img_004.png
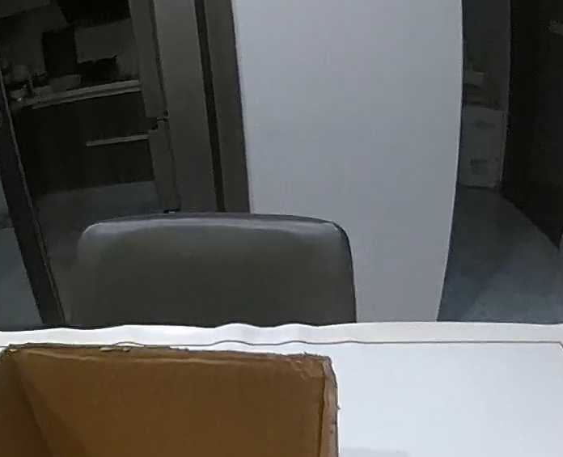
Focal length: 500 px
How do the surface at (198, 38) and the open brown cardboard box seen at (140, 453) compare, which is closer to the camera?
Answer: the open brown cardboard box seen at (140, 453)
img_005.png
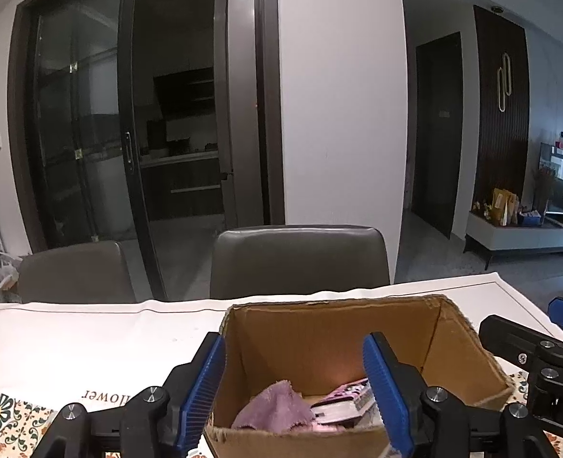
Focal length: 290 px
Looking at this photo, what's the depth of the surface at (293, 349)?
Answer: 295 millimetres
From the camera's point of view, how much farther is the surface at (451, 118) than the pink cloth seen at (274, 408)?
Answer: 2142 millimetres
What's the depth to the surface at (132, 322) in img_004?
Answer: 624 millimetres
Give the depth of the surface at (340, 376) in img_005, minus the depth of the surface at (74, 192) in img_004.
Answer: -3023 millimetres
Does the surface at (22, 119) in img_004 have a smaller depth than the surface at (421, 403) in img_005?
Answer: no
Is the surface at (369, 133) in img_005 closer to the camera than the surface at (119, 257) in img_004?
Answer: no
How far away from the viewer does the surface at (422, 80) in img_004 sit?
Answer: 1259 millimetres
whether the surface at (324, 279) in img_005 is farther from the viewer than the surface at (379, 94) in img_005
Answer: no
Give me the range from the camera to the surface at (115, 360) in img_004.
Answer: 305 millimetres
